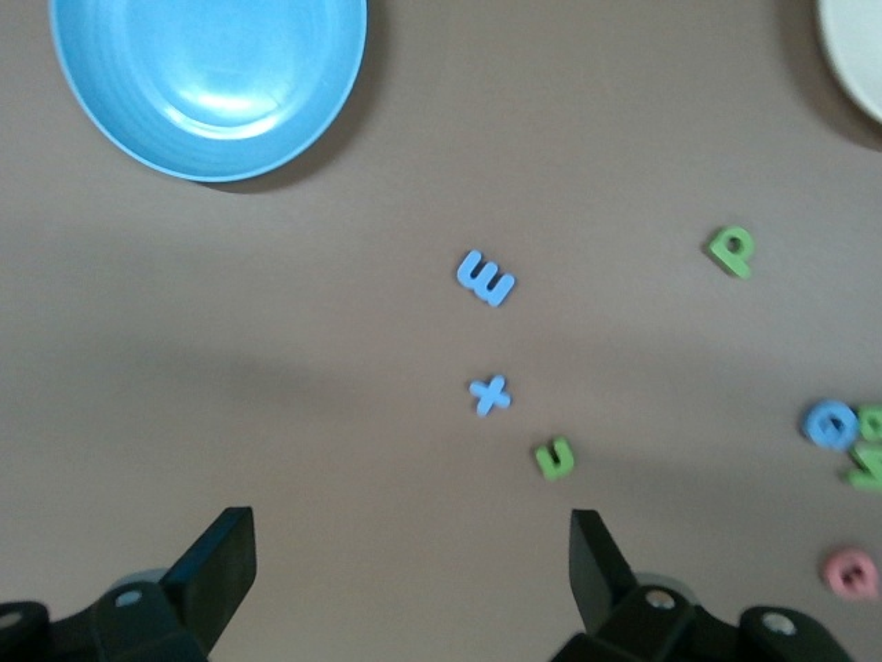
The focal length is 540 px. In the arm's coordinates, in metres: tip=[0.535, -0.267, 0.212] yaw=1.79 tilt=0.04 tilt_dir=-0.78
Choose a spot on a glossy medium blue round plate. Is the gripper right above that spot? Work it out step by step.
Glossy medium blue round plate: at (212, 90)
Spot straight below the gripper: (441, 390)
Offset right in the picture: about -0.148 m
Offset up in the picture: about 0.207 m
Picture right, in the arm's axes = (cos(yaw), sin(yaw)) = (cos(1.79), sin(1.79)) = (-0.217, 0.976)
Picture up, in the arm's axes = (-sin(yaw), cos(yaw)) = (-0.976, -0.217)
Move = offset right * picture right + offset up * picture up = -0.148 * (-0.217, 0.976) + 0.207 * (-0.976, -0.217) = (-0.170, -0.189) m
Target = tip + move = (0.535, -0.267) + (-0.170, -0.189) = (0.365, -0.456) m
Distance to move = sqrt((-0.170)^2 + (-0.189)^2) = 0.254 m
Lined up (within 0.02 m)? 0.254 >= 0.02, so no
